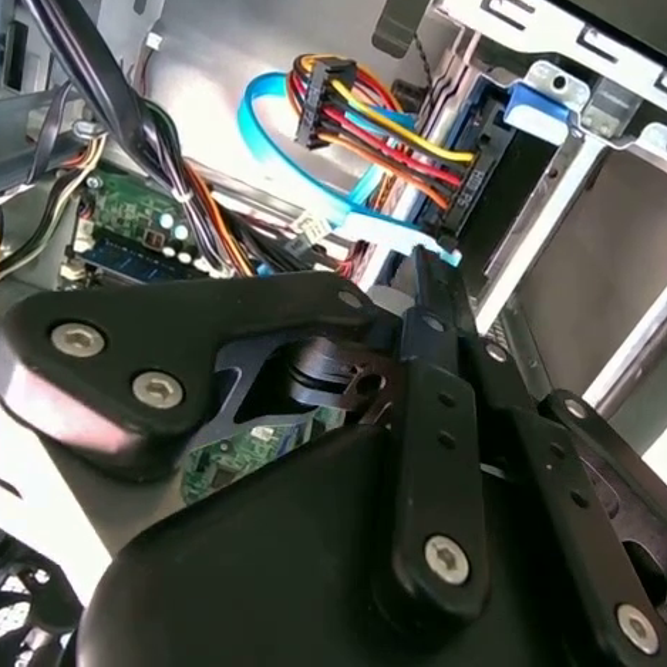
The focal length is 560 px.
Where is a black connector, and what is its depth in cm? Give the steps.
Pixel: (329, 70)
Edge pixels: (305, 146), (340, 59)
Size in pixels = √((340 − 305)² + (146 − 59)²) = 94 px
Real size ≈ 2.5 cm
Depth = focal length × real size ÷ size in pixels = 560 × 2.5 ÷ 94 = 14.9 cm
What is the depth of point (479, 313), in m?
0.18
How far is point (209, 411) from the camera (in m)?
0.07
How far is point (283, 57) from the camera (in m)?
0.29
